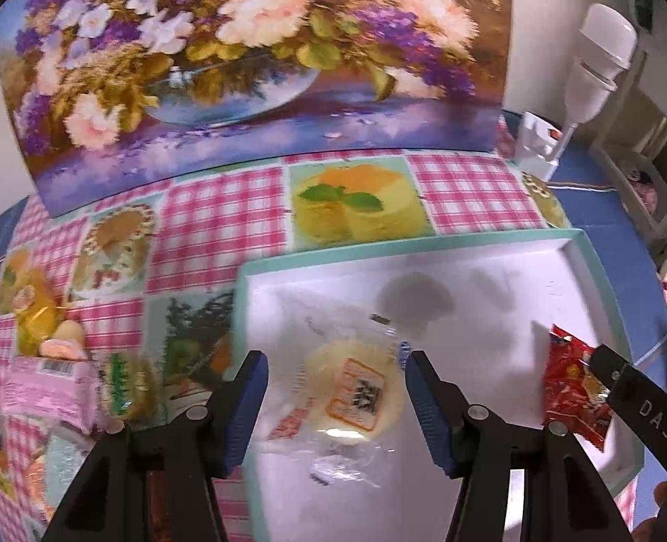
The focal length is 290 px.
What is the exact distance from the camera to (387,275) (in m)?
0.205

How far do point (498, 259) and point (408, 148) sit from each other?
0.495ft

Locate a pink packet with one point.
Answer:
(47,383)

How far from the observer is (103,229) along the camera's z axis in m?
0.244

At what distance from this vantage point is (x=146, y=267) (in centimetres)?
21.8

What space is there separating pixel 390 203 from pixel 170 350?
215 millimetres

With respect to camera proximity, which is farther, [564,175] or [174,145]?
[564,175]

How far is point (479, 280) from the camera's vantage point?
203 mm

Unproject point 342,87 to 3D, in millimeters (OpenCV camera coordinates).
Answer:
(8, -170, 230)

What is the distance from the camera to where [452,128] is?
26.4cm

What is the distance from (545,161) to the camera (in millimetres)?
249

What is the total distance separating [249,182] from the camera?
26.0 centimetres

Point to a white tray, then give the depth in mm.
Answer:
(502,279), 203 mm

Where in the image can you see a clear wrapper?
[355, 393]

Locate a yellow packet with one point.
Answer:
(37, 317)

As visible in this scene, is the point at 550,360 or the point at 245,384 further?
the point at 550,360

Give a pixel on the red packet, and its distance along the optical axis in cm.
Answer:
(573,393), 12.3 cm

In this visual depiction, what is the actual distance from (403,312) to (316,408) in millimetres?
99

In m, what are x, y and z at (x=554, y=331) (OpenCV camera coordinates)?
(0.164, 0.043, 0.166)

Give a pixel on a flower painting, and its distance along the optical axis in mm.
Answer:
(250, 66), 205 mm

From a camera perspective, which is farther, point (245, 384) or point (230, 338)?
point (230, 338)

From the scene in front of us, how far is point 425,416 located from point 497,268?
0.170 metres

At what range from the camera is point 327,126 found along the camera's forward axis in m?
0.258
